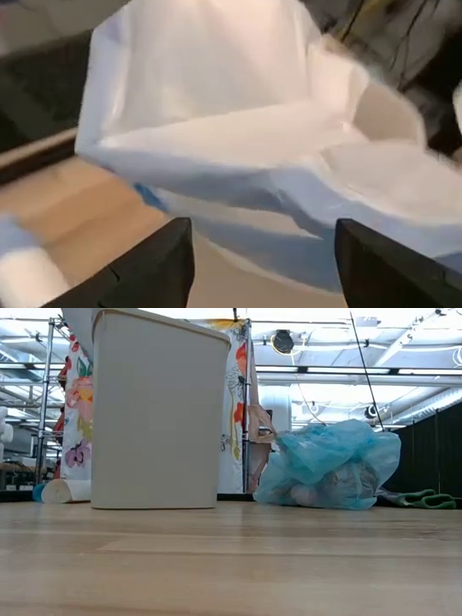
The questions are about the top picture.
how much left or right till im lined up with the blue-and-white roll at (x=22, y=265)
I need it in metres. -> left 0.221
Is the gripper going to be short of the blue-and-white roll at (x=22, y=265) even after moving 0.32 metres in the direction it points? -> nope
